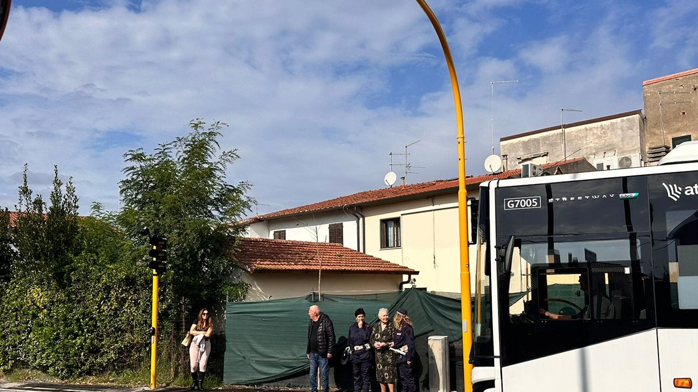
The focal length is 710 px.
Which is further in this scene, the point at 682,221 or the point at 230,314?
the point at 230,314

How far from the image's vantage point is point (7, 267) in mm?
22111

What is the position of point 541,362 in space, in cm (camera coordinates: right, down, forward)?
(208, 179, 763)

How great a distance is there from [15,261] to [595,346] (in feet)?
62.3

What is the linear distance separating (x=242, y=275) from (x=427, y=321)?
8.80 meters

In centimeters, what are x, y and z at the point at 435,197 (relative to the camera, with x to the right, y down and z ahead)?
(363, 5, 2965)

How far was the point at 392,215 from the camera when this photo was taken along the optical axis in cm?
3153

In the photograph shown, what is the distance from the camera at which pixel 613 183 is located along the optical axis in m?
7.69

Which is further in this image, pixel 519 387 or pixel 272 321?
pixel 272 321

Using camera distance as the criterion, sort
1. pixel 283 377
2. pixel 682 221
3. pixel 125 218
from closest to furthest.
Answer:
pixel 682 221 < pixel 283 377 < pixel 125 218

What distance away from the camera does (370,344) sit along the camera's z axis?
13248 mm

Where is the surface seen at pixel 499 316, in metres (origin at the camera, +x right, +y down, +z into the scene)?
(1.67, 1.34, 7.87)

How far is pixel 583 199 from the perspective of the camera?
25.6 feet

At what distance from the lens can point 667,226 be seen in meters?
7.38

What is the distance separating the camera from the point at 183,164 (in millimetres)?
18829

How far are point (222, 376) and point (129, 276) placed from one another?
3663 mm

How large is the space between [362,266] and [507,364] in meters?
18.6

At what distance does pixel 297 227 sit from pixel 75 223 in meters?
16.1

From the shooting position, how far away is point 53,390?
55.8 feet

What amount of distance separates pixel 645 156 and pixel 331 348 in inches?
1117

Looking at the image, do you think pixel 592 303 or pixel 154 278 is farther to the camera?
pixel 154 278

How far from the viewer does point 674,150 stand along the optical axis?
25.5 ft

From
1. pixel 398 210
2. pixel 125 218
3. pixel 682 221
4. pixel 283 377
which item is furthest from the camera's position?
pixel 398 210
